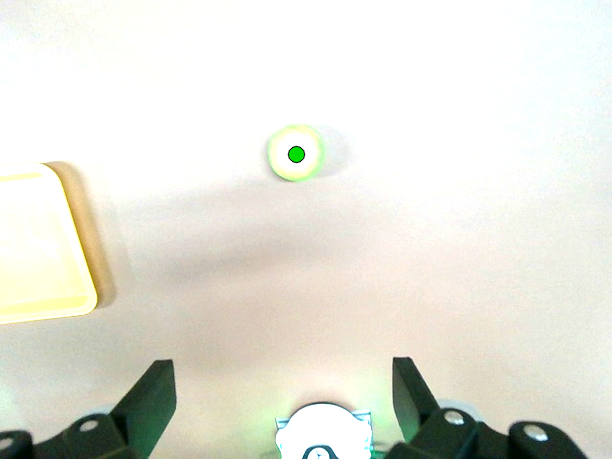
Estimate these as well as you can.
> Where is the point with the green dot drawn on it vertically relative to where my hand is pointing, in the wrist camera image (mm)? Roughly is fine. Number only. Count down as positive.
-124
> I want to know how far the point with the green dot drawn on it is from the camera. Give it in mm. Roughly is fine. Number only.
509
